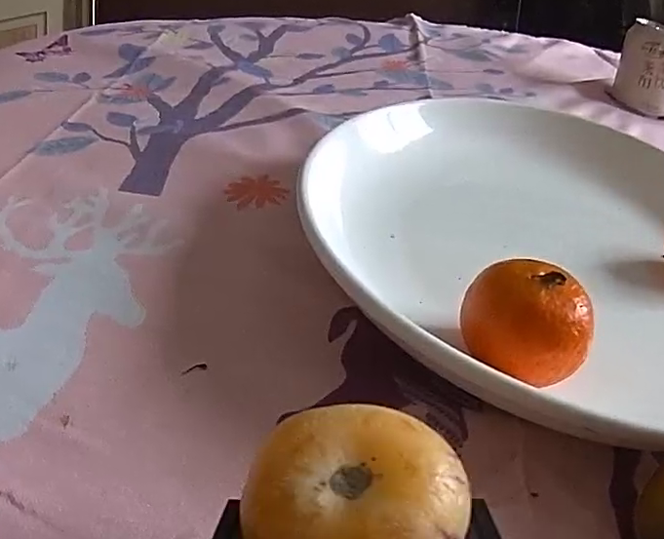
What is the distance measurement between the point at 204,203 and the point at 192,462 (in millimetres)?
155

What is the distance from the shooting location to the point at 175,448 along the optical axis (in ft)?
0.58

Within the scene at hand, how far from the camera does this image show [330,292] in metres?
0.24

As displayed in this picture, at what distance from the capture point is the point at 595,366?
211 millimetres

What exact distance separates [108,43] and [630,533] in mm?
600

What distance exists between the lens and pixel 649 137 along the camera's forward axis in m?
0.46

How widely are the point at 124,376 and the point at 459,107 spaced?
0.801 ft

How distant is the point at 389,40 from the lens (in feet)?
1.91

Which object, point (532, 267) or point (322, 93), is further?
point (322, 93)

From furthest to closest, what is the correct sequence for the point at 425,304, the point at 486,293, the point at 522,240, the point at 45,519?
the point at 522,240, the point at 425,304, the point at 486,293, the point at 45,519

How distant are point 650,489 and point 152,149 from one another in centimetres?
31.5

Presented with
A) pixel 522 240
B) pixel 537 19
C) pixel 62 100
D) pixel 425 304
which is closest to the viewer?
pixel 425 304

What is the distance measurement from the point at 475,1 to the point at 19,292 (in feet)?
3.97

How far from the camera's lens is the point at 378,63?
1.744 ft

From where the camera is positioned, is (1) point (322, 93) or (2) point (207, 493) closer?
(2) point (207, 493)

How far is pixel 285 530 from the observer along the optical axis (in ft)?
0.31

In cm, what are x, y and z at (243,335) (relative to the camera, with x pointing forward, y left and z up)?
(22.0, 3.3, -2.4)

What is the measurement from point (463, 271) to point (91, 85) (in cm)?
36.3

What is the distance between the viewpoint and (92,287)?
23.6 centimetres

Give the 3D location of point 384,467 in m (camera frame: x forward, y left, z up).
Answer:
(0.101, -0.009, -0.035)

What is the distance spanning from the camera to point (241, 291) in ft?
0.79

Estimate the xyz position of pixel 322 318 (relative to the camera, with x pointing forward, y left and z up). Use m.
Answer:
(0.230, 0.004, -0.019)

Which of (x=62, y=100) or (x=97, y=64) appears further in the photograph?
(x=97, y=64)
